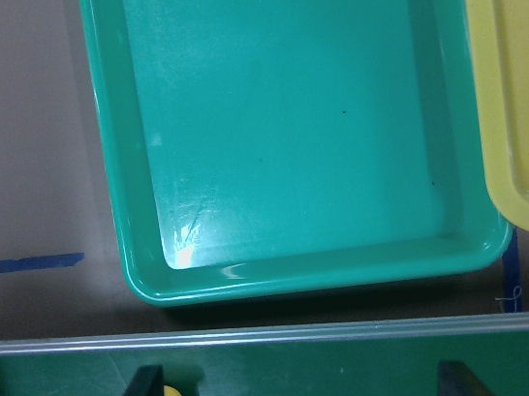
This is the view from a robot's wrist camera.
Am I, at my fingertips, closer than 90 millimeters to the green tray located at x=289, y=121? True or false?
False

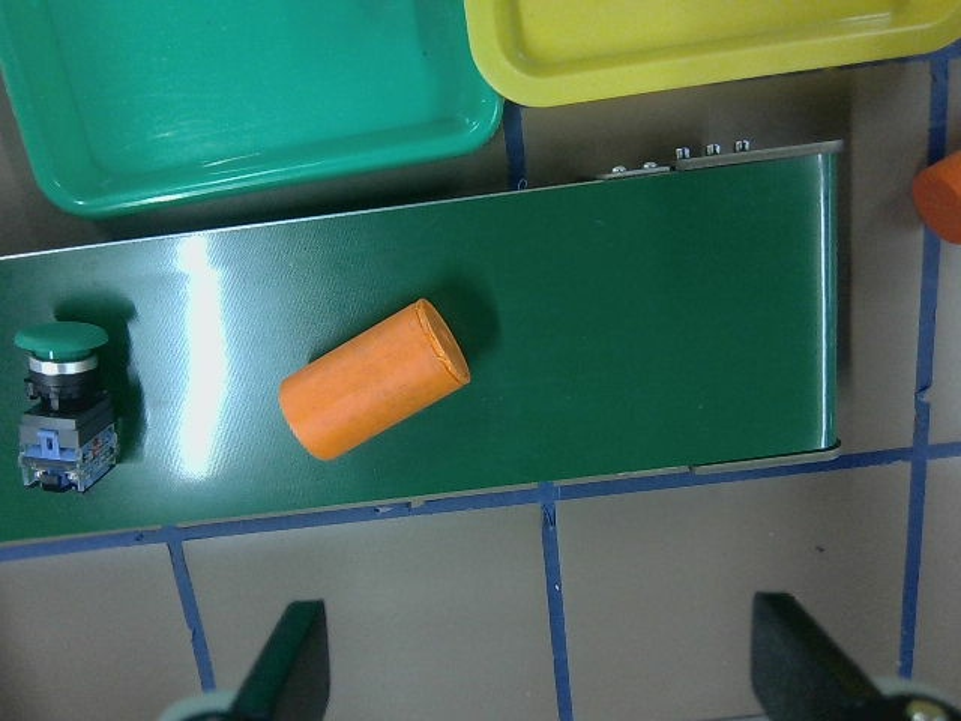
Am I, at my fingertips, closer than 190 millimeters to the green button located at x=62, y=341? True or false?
False

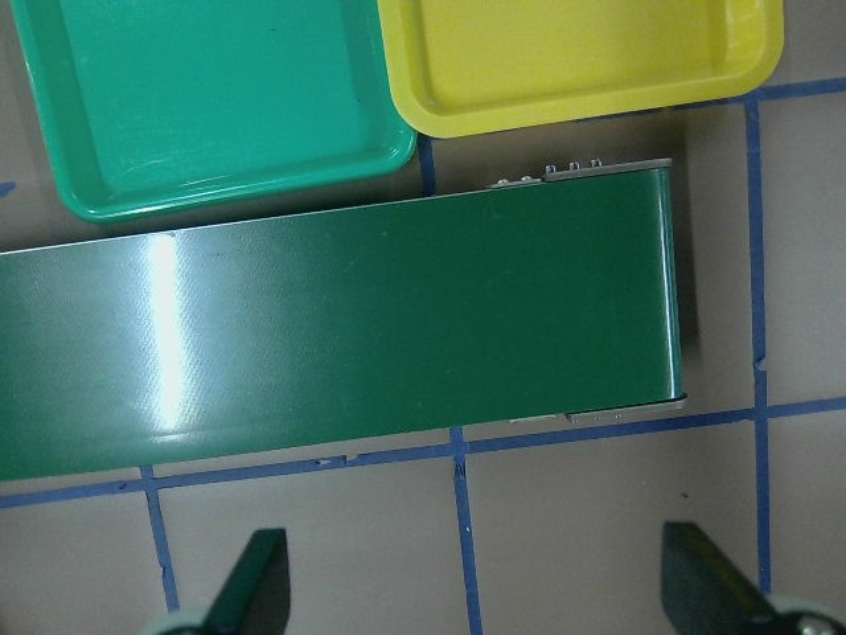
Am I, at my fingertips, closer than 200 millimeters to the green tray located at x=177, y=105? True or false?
False

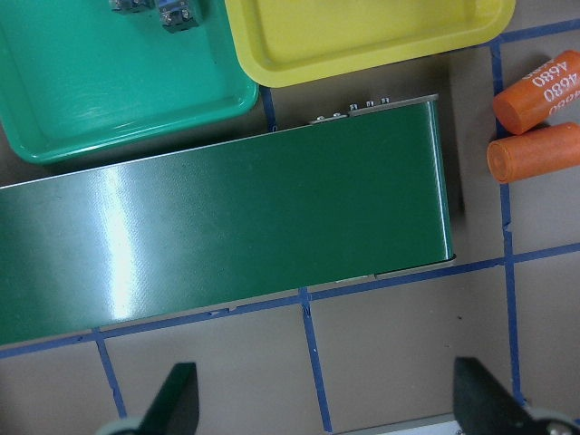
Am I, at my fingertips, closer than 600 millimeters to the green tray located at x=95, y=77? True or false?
True

